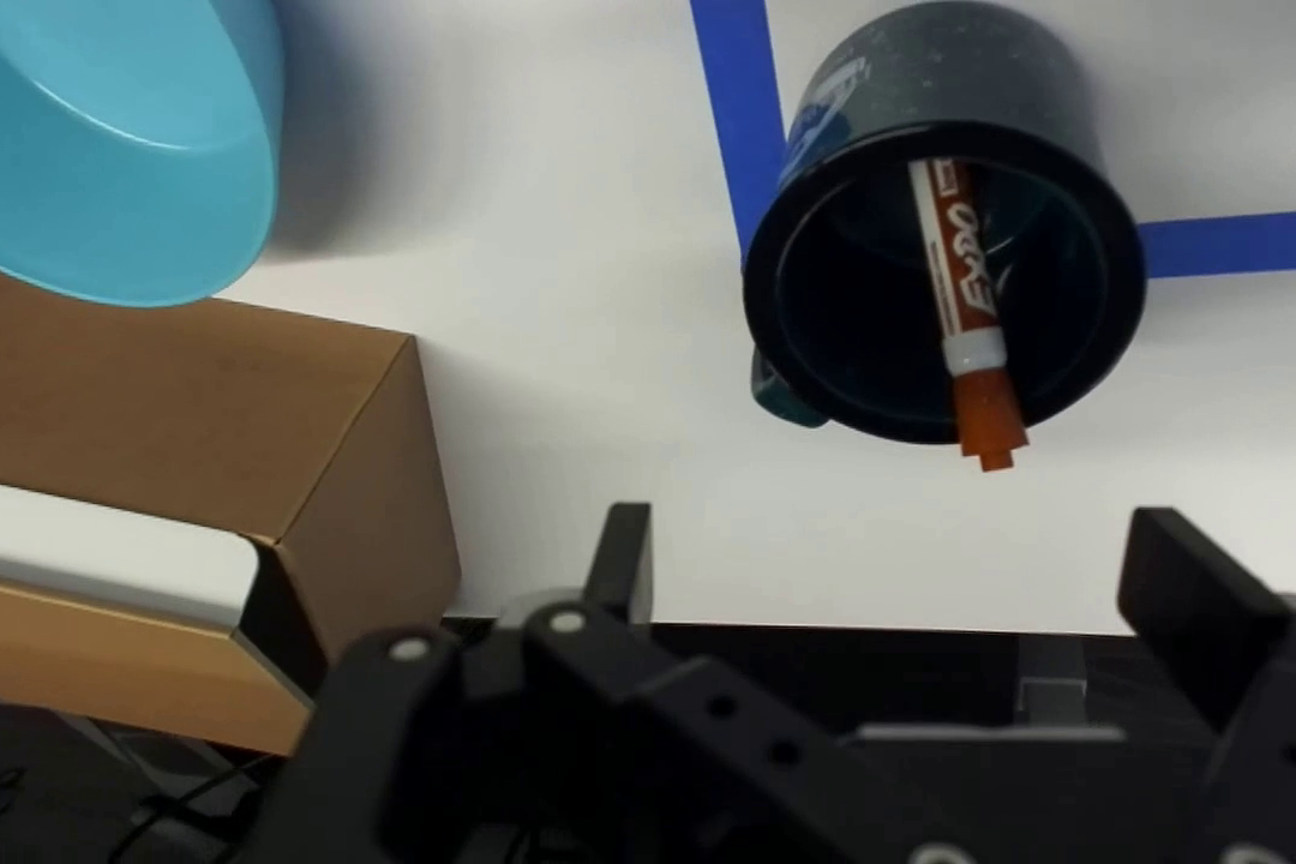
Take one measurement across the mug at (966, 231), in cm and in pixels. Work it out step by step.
Actual size ≈ 9.4 cm
Edge pixels: (778, 184), (1147, 277)
Apparent size = sqrt((1147 - 778)^2 + (277 - 184)^2) = 381 px
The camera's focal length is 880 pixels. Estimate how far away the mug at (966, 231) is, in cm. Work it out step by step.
Distance from the camera = focal length * actual size / apparent size = 880 * 9.4 / 381 = 21.7 cm
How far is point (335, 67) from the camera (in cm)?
31.6
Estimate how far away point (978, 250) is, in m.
0.250
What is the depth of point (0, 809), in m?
2.183
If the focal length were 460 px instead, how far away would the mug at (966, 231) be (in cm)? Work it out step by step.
Distance from the camera = focal length * actual size / apparent size = 460 * 9.4 / 381 = 11.3 cm
